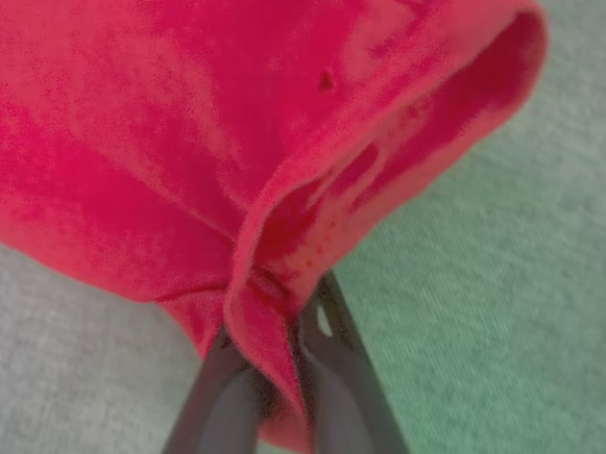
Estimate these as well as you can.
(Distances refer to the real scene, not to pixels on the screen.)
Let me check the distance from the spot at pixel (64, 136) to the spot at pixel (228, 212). The distance is about 3.7 centimetres.
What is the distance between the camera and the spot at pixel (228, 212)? Around 9.9 centimetres.
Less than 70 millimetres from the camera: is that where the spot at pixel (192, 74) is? no
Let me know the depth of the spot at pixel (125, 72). Estimated at 9.6 centimetres.
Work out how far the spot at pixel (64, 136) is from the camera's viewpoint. The depth is 10.1 centimetres.
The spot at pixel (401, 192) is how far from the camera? Somewhere near 9.6 centimetres.
